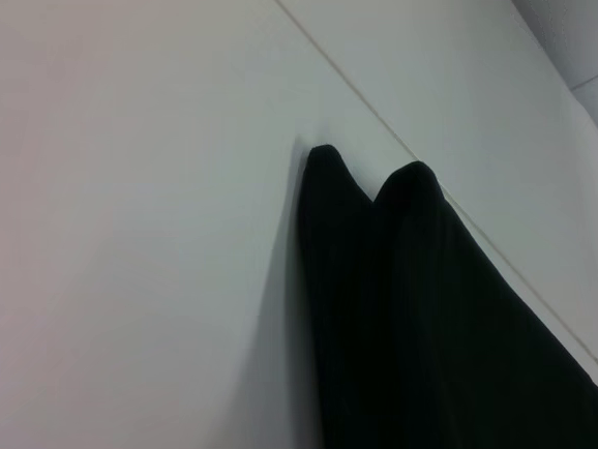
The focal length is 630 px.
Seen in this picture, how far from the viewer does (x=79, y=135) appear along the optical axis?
0.616ft

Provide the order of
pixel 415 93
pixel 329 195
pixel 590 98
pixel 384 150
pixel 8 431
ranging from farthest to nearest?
pixel 590 98, pixel 415 93, pixel 384 150, pixel 329 195, pixel 8 431

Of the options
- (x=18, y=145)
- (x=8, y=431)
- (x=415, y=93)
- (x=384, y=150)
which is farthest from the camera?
(x=415, y=93)

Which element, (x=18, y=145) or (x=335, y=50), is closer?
(x=18, y=145)

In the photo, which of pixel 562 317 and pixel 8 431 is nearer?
pixel 8 431

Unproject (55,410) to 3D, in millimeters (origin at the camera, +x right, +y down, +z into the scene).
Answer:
(-57, 43, 148)

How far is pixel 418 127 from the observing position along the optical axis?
0.41 m

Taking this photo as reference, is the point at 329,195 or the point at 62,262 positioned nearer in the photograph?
the point at 62,262

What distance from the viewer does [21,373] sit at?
0.14 meters

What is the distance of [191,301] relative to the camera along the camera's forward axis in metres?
0.20

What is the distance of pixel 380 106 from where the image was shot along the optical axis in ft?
1.22

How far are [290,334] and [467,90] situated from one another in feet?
1.19

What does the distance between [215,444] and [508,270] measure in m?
0.30

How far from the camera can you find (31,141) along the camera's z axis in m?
0.17

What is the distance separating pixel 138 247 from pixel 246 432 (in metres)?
0.07

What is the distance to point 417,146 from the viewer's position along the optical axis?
39.1cm

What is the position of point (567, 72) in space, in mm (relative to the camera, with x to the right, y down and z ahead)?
(395, -223, 938)

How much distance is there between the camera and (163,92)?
22.6 centimetres

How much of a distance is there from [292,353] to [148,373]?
0.207 feet

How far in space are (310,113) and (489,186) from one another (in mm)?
217

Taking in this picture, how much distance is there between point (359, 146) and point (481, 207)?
0.15 metres

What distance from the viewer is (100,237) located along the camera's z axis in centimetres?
17.8

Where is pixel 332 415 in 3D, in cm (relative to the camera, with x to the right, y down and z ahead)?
(1.2, 6.7, 22.0)
